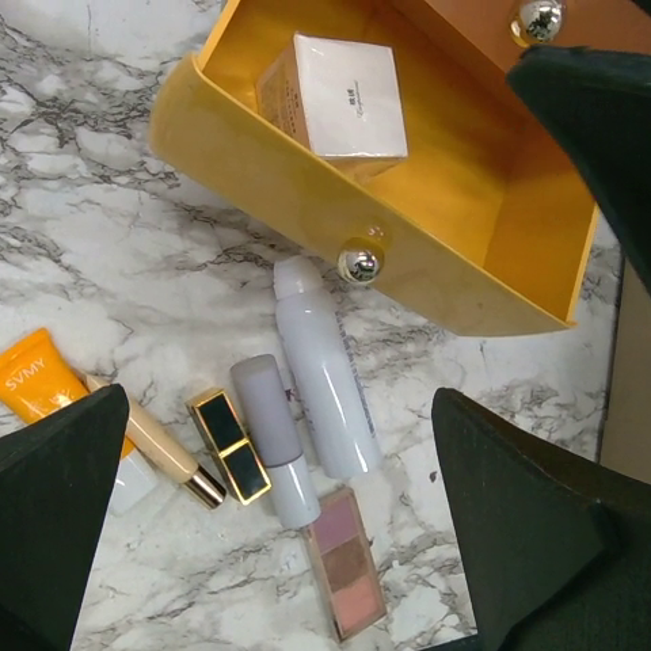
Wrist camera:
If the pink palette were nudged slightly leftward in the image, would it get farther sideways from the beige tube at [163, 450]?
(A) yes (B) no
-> (B) no
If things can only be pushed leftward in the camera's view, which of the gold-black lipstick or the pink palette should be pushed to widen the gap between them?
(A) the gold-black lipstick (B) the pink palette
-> (A) the gold-black lipstick
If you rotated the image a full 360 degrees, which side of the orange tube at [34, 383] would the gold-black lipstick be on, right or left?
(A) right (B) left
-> (A) right
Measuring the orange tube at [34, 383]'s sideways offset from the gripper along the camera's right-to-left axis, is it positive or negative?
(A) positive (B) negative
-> (A) positive
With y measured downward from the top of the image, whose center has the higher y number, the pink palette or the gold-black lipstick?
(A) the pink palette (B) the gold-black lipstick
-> (A) the pink palette
